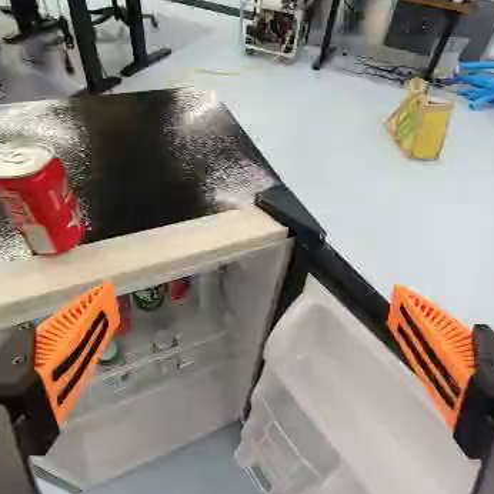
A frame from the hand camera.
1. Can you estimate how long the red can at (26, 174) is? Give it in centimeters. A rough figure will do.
Maybe 11 cm.
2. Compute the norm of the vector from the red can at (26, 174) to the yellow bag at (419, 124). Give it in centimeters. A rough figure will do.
212 cm
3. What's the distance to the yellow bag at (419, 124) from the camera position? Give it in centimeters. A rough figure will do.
Maybe 198 cm.
